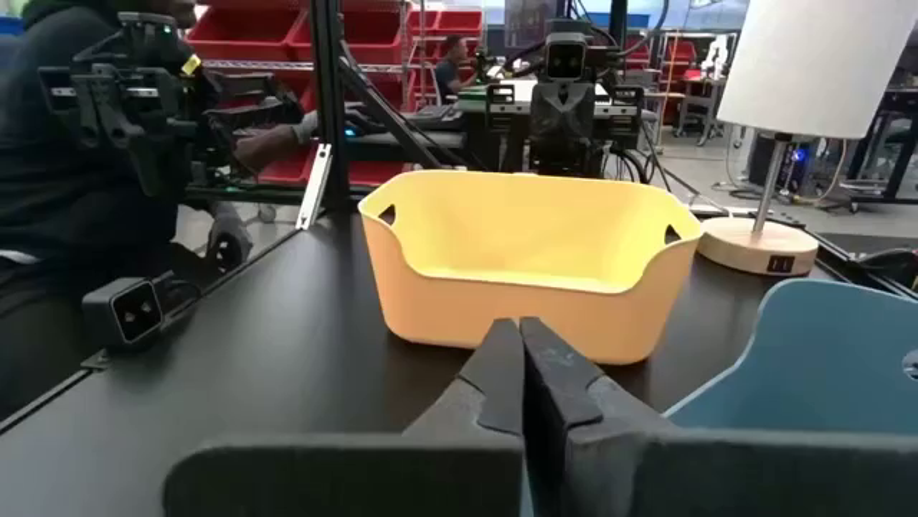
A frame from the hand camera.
can u tell if the blue bin near x=824, y=374 is left or right of gripper
Answer: right
Tell me how much farther the gripper must advance to line up with the blue bin near x=824, y=374. (Unit: inches) Just the number.
Answer: 5.4
Does the hand have to go higher or lower in its camera image to point at the blue bin near x=824, y=374?
Answer: down
